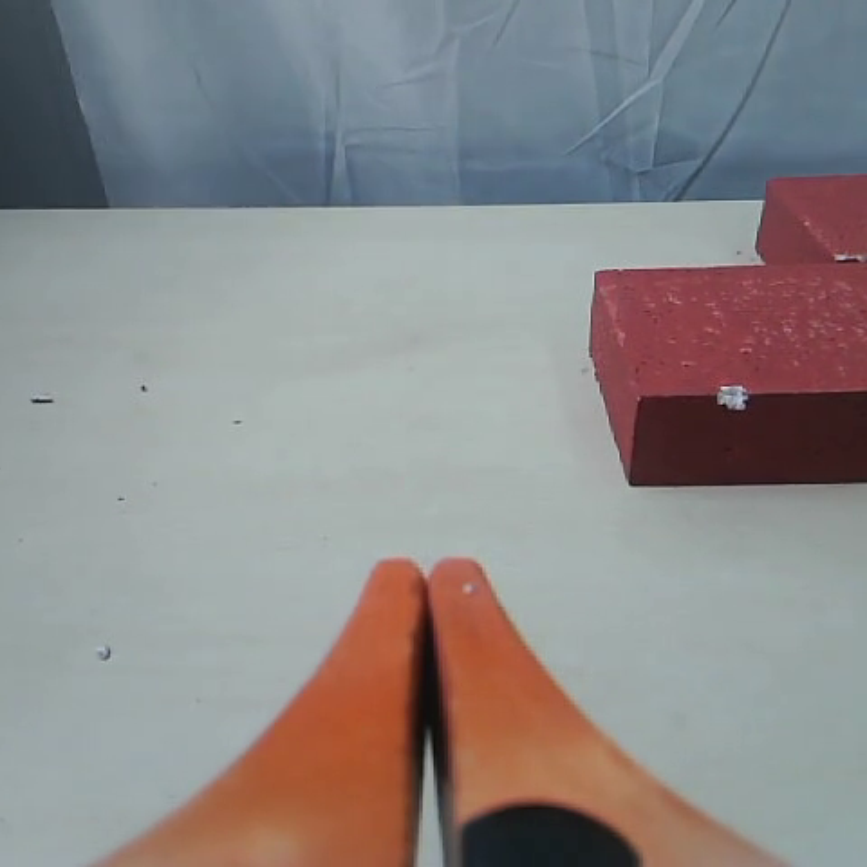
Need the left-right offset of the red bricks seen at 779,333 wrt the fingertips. 16.4cm to the right
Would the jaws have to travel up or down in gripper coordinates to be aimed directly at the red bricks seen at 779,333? Down
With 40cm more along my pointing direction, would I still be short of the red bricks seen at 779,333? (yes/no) No
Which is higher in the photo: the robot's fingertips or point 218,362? Point 218,362
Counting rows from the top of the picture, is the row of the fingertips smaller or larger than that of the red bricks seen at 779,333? Larger
